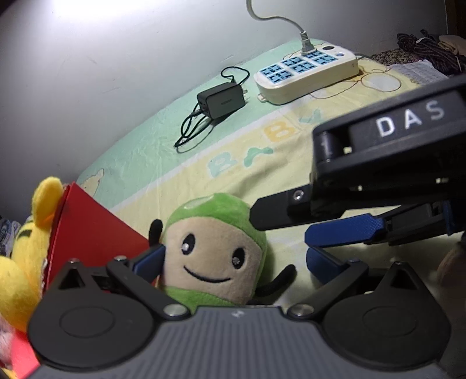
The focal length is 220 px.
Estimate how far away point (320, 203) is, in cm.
7.4
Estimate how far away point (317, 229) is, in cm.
14.5
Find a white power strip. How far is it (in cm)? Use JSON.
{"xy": [282, 82], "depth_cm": 27.0}
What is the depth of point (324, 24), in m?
0.426
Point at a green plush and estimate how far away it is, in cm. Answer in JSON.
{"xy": [215, 254], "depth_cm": 12.2}
